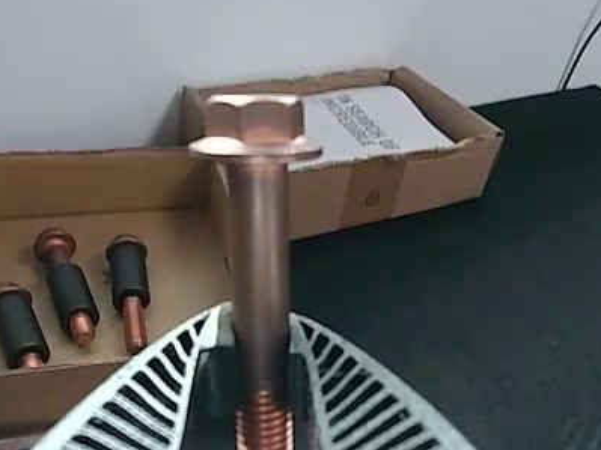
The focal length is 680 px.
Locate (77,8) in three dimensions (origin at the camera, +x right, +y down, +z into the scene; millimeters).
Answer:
(-125, -122, 392)

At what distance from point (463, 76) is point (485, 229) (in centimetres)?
18.6

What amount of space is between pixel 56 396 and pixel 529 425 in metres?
0.217

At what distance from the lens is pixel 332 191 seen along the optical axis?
0.422m

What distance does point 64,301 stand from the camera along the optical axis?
33.0cm

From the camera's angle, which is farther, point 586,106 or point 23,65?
point 586,106

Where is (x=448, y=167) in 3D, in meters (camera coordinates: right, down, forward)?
(0.101, -0.039, 0.468)

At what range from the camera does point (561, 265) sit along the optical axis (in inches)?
17.79

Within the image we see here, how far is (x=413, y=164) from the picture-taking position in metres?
0.448

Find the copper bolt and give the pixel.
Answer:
[258,232]

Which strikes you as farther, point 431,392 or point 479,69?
point 479,69

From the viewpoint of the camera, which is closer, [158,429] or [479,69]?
[158,429]

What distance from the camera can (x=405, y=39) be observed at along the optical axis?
0.546m

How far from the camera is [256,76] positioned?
48.8 cm

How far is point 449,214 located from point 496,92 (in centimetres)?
20.6

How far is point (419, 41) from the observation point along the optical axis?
1.818 feet

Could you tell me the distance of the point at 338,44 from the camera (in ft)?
1.686

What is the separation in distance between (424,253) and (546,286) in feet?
0.260
